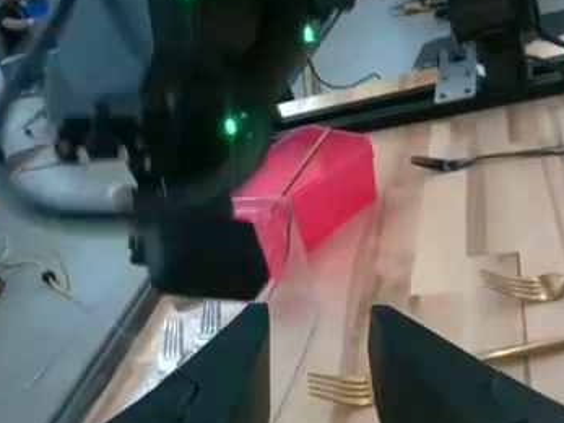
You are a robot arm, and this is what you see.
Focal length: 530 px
> I'm wondering how far the spot at (462,152) is from the spot at (421,422).
(a) 8.2 cm
(b) 29.6 cm
(c) 15.6 cm
(d) 56.2 cm
d
> The spot at (481,241) — depth?
(a) 46.8 cm
(b) 29.4 cm
a
> Find the depth of the spot at (229,257).
(a) 12.4 cm
(b) 5.9 cm
(c) 25.8 cm
(d) 53.9 cm
c
> Distance from camera to the spot at (125,143) minus distance to the spot at (382,350): what is it?
(a) 4.0 cm
(b) 1.9 cm
(c) 16.8 cm
(d) 8.2 cm
c
